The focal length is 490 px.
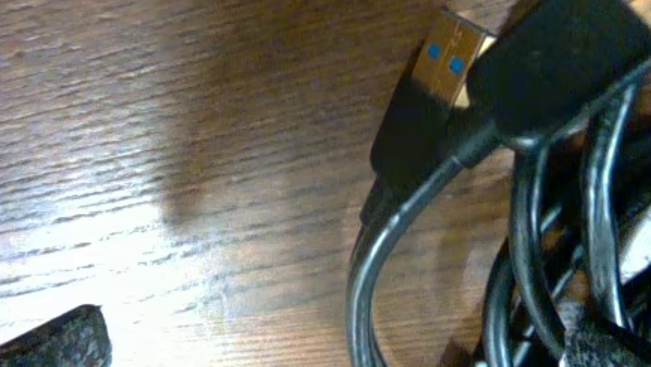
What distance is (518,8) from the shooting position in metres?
0.08

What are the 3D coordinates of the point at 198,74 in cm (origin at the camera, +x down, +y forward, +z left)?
(-2.0, 9.1, 2.3)

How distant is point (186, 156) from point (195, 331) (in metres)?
0.05

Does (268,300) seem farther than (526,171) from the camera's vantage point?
Yes

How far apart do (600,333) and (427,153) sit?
0.151ft

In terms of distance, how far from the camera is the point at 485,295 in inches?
4.21

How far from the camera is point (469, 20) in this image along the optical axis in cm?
8.2

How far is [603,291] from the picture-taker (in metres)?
0.09

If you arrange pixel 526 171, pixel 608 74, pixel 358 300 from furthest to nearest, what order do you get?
pixel 358 300 > pixel 526 171 > pixel 608 74

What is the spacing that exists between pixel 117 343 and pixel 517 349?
100mm

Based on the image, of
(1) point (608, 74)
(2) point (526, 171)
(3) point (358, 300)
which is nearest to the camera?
(1) point (608, 74)

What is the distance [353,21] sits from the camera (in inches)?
3.29

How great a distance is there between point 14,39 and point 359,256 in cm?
7.6

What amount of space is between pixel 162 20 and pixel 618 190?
9.2 centimetres

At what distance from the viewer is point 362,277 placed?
0.10 meters

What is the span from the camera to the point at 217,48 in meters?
0.09

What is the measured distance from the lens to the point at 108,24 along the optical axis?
0.285ft

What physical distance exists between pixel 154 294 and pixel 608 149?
4.08 inches

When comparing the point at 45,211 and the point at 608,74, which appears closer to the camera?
the point at 608,74

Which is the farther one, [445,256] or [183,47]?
[445,256]

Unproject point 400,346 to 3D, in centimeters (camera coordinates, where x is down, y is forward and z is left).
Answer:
(4.2, 12.6, -1.9)

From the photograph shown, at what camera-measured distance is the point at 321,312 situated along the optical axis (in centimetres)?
12.1

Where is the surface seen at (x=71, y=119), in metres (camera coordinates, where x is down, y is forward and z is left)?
(-0.013, 0.097, 0.050)
